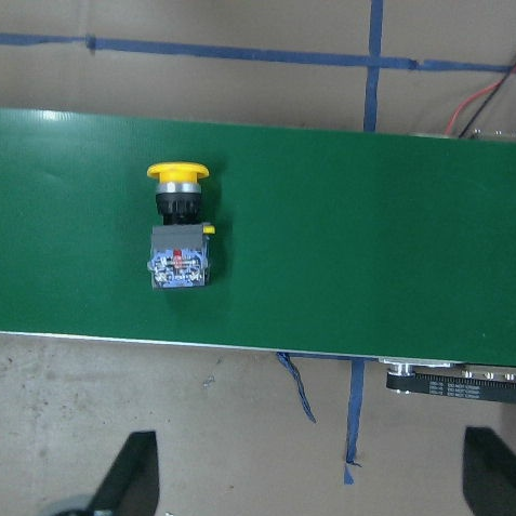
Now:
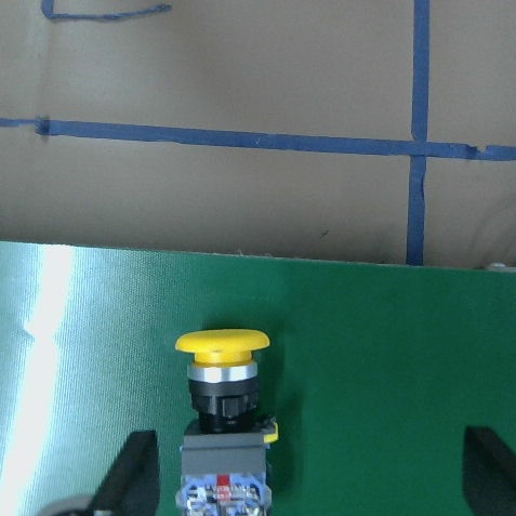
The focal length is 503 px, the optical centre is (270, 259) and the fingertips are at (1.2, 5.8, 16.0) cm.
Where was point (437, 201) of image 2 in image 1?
[386, 101]
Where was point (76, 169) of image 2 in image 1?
[115, 74]
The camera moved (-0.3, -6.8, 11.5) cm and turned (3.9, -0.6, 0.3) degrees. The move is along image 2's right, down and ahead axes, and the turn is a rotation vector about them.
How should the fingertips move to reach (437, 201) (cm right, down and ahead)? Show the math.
In image 1: (386, 101)
Lens distortion: small
Corrected for the turn = (386, 101) rotated by (-3.9, 0.6, -0.3) degrees = (389, 137)
Parallax in y = 137 - 201 = -64 px
Pixels from centre = 137 - 259 = -122 px
Depth = (focal length × move down - pixels from centre × move ahead) / parallax = (503 × (-6.8) - (-122) × 11.5) / (-64) = (-3420.4 - (-1403)) / (-64) = -2017.4 / (-64) = 31.5 cm
Right of the camera = (x - centre x) × depth / focal length = (437 - 270) × 31.5 / 503 = 10.5 cm
Down from the camera = (y - centre y) × depth / focal length = (201 - 259) × 31.5 / 503 = -3.6 cm
Offset = (right, down, depth) - fingertips = (10.5, -3.6, 31.5) - (1.2, 5.8, 16.0) = (9.3, -9.4, 15.5) cm
Would closing now pinch that exact spot? no
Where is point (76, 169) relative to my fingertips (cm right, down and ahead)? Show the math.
In image 1: (115, 74)
Lens distortion: small
Corrected for the turn = (115, 74) rotated by (-3.9, 0.6, -0.3) degrees = (123, 113)
Parallax in y = 113 - 169 = -56 px
Pixels from centre = 113 - 259 = -146 px
Depth = (focal length × move down - pixels from centre × move ahead) / parallax = (503 × (-6.8) - (-146) × 11.5) / (-56) = (-3420.4 - (-1679)) / (-56) = -1741.4 / (-56) = 31.1 cm
Right of the camera = (x - centre x) × depth / focal length = (76 - 270) × 31.1 / 503 = -12.0 cm
Down from the camera = (y - centre y) × depth / focal length = (169 - 259) × 31.1 / 503 = -5.6 cm
Offset = (right, down, depth) - fingertips = (-12.0, -5.6, 31.1) - (1.2, 5.8, 16.0) = (-13.2, -11.4, 15.1) cm
Would closing now pinch that exact spot? no
